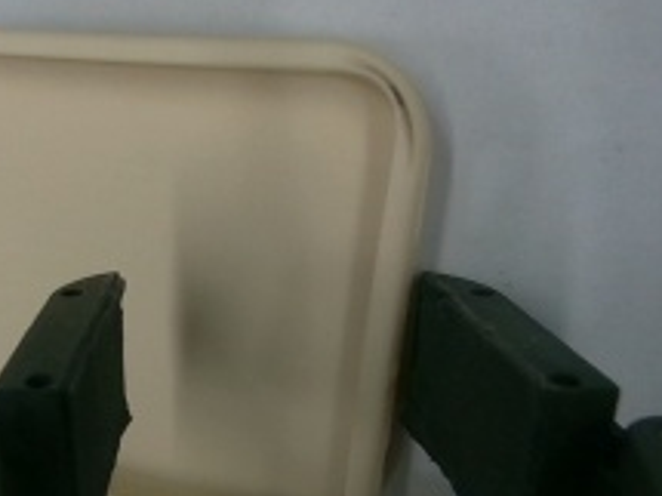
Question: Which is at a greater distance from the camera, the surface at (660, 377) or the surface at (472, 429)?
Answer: The surface at (660, 377) is further.

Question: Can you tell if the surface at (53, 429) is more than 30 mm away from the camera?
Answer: yes

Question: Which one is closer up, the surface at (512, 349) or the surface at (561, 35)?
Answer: Should be the surface at (512, 349).

